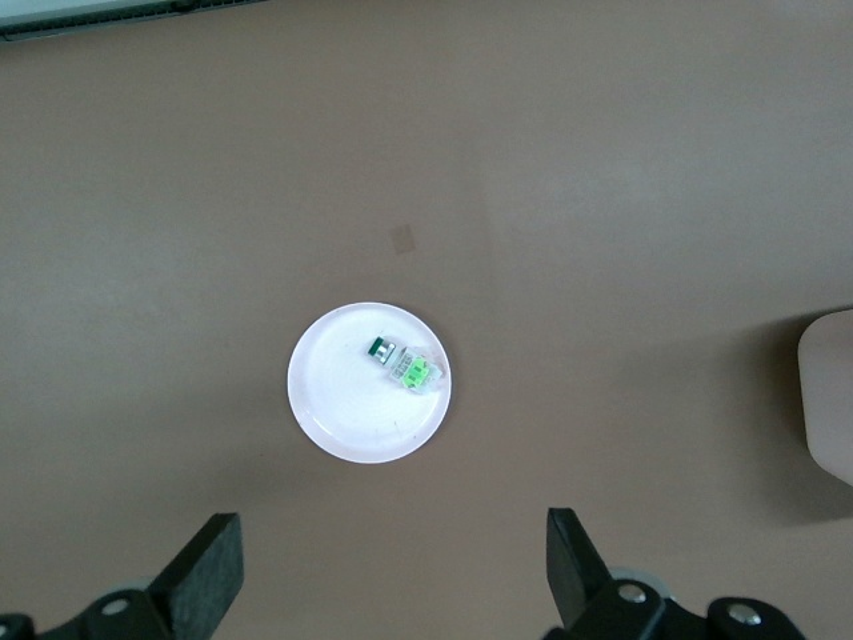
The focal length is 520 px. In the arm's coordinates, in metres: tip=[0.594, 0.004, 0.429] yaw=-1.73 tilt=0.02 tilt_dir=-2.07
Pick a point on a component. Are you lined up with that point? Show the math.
Component: pixel (404, 366)
Going straight down, the gripper lands at: (416, 345)
Offset right in the image ≈ -0.014 m
Offset up in the image ≈ -0.019 m
Image right, in the arm's axes = (cos(yaw), sin(yaw)) = (cos(-1.73), sin(-1.73)) = (-0.159, -0.987)
Image up, in the arm's axes = (-sin(yaw), cos(yaw)) = (0.987, -0.159)
Move = offset right × image right + offset up × image up = -0.014 × (-0.159, -0.987) + (-0.019) × (0.987, -0.159) = (-0.017, 0.017) m
Goal = tip + move = (0.594, 0.004) + (-0.017, 0.017) = (0.577, 0.021) m
Distance to move = √((-0.017)² + 0.017²) = 0.024 m
Lined up (within 0.02 m)? 0.024 ≥ 0.02, so no
